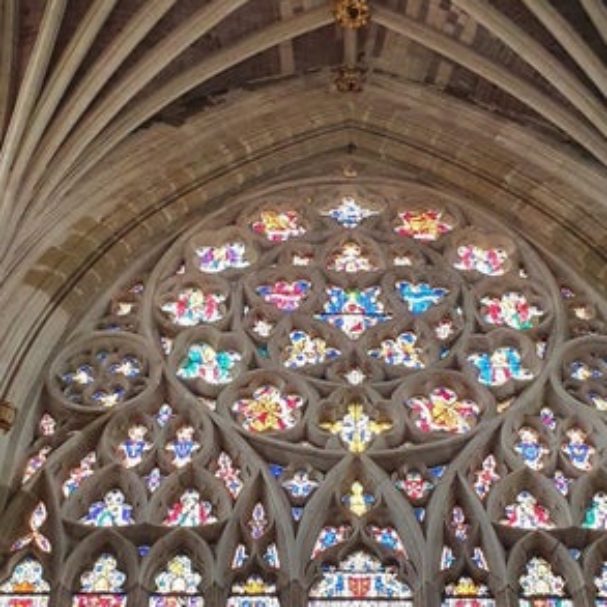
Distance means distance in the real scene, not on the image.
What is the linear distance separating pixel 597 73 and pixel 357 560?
579 centimetres

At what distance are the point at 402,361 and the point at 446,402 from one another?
28.1 inches

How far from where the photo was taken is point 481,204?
15.0m

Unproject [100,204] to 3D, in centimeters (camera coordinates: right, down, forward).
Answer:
(-213, -105, 1439)

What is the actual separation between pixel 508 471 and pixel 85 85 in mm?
5843

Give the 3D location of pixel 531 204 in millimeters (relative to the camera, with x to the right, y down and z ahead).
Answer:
(2473, -1078, 14717)

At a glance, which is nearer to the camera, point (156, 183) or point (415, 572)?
point (415, 572)

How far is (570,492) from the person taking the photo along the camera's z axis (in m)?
12.2

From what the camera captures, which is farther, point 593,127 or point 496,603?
point 593,127

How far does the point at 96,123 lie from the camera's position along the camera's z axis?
14.2 m

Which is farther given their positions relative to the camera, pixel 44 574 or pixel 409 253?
pixel 409 253

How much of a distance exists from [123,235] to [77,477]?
115 inches

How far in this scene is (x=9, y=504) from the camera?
12181mm

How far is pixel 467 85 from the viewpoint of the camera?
1550 centimetres

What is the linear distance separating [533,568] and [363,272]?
13.6 feet

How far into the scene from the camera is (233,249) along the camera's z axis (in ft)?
49.3

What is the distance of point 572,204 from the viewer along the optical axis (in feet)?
47.5

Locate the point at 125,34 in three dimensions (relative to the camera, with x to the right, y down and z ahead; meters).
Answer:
(-1.87, -2.83, 14.30)

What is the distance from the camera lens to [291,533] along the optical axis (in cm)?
1193

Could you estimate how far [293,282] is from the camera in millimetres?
14644

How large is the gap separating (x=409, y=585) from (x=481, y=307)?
3593 mm
